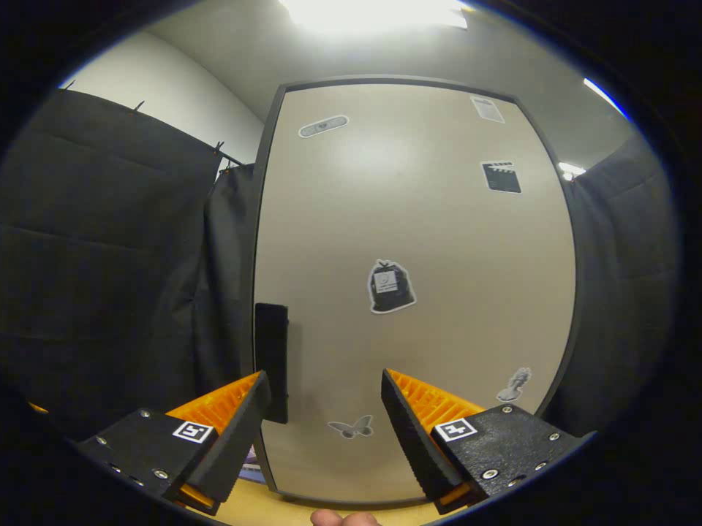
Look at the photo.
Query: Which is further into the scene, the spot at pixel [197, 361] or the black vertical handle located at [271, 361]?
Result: the spot at pixel [197, 361]
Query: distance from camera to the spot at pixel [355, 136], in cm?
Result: 23.4 centimetres
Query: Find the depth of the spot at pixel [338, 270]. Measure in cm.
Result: 22.1 centimetres
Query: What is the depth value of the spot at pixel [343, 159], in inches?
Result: 9.2 inches
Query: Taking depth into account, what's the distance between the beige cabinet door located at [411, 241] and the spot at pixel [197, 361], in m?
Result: 0.916 metres
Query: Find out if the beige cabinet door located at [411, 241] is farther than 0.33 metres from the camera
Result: no
